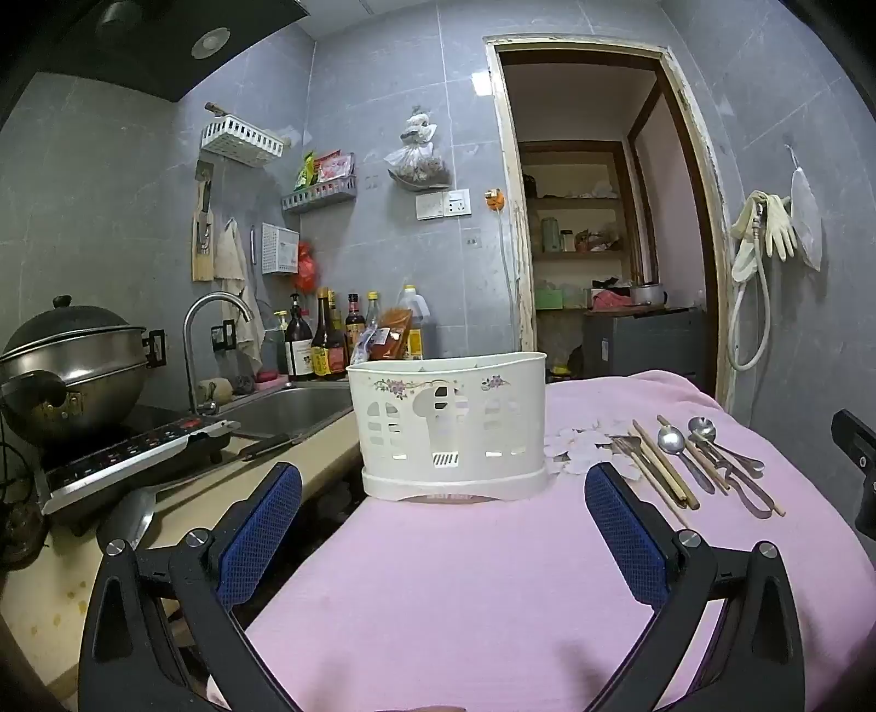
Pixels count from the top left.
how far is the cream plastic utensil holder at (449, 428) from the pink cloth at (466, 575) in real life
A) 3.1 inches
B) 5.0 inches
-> B) 5.0 inches
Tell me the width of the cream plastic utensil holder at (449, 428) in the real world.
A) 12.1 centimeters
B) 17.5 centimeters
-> B) 17.5 centimeters
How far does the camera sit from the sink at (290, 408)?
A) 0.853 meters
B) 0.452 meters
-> A) 0.853 meters
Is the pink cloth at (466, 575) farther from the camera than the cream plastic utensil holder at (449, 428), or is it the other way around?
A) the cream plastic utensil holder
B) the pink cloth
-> A) the cream plastic utensil holder
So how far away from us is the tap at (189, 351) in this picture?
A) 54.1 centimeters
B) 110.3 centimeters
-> A) 54.1 centimeters
